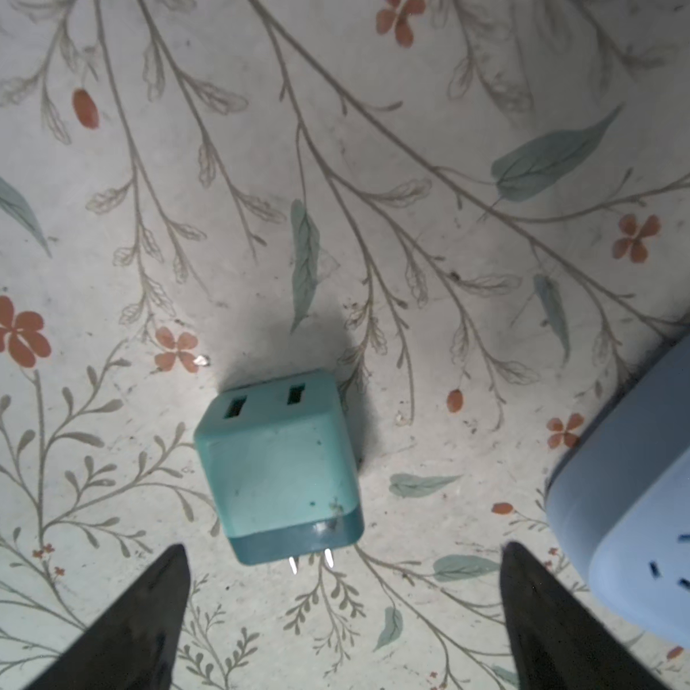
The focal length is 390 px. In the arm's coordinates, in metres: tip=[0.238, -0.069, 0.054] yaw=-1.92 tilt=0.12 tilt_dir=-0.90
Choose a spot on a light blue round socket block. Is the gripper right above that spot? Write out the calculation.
Light blue round socket block: at (271, 441)
Where the gripper would land: (336, 513)
Error right in the image: about -0.016 m
Error up in the image: about 0.022 m
Image right, in the arm's axes = (cos(yaw), sin(yaw)) = (cos(-1.92), sin(-1.92)) = (-0.342, -0.940)
Image up, in the arm's axes = (-sin(yaw), cos(yaw)) = (0.940, -0.342)
Move = error right * image right + error up * image up = -0.016 * (-0.342, -0.940) + 0.022 * (0.940, -0.342) = (0.026, 0.008) m
Goal = tip + move = (0.238, -0.069) + (0.026, 0.008) = (0.264, -0.061) m
Distance to move = sqrt(0.026^2 + 0.008^2) = 0.027 m
Lined up (within 0.02 m)? 0.027 >= 0.02, so no
